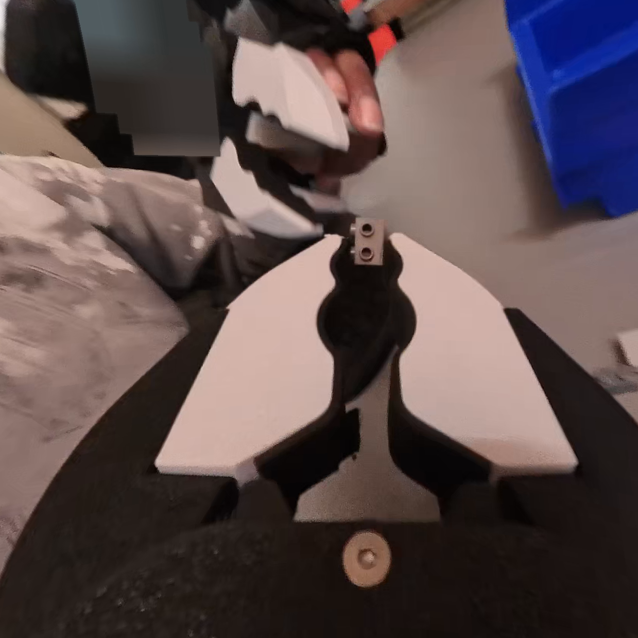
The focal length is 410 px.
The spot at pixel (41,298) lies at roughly 314 mm from the camera.
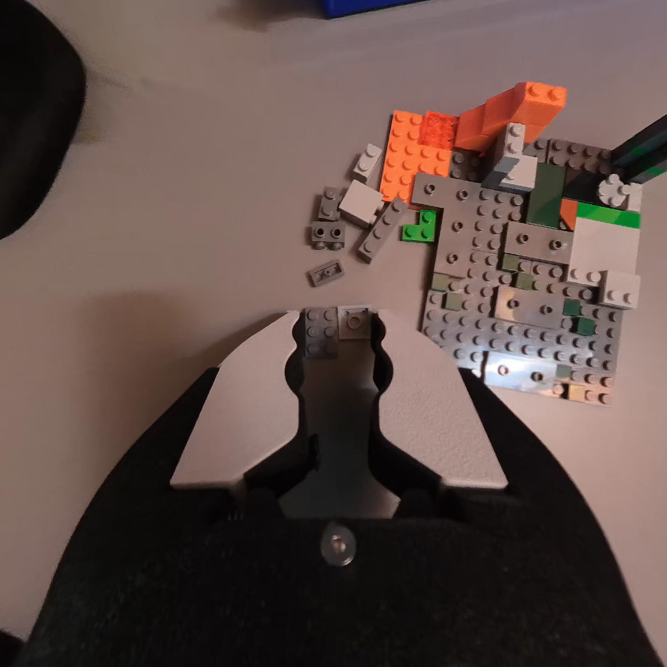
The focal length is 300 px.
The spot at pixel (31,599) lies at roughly 138 mm from the camera.
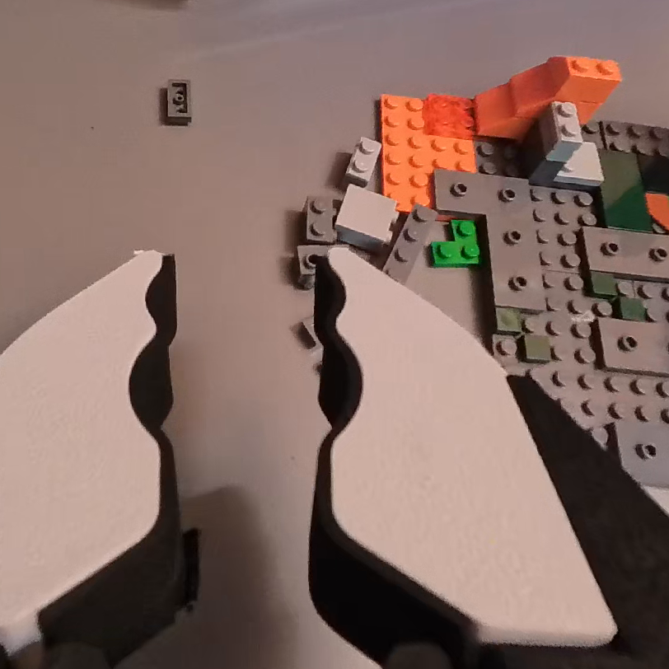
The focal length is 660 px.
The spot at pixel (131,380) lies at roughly 90 mm from the camera.
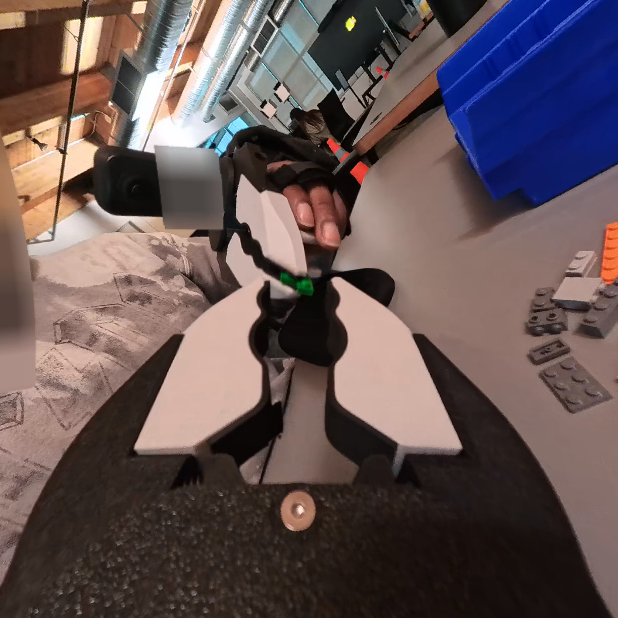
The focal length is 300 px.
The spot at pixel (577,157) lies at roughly 209 mm from the camera.
